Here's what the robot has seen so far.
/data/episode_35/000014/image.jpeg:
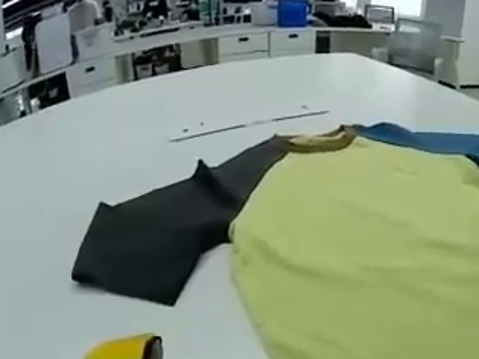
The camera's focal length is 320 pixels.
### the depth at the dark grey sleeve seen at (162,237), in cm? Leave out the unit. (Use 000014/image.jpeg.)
31.3

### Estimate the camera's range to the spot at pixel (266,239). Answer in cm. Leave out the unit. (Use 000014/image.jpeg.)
29.3

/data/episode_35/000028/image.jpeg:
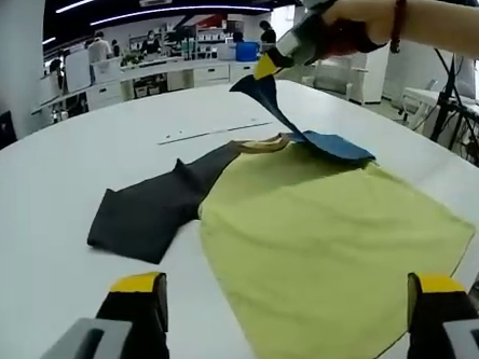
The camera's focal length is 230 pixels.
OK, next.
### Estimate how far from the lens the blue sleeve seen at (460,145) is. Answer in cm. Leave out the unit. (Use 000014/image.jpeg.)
42.4

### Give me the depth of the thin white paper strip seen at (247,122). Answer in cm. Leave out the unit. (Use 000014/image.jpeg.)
58.0

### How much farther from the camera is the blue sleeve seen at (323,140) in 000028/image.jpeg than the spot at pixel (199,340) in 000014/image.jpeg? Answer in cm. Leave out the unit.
25.9

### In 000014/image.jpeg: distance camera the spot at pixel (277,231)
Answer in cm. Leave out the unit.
30.1

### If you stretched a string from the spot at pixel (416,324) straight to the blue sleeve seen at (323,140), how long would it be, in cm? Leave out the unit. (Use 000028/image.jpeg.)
46.3

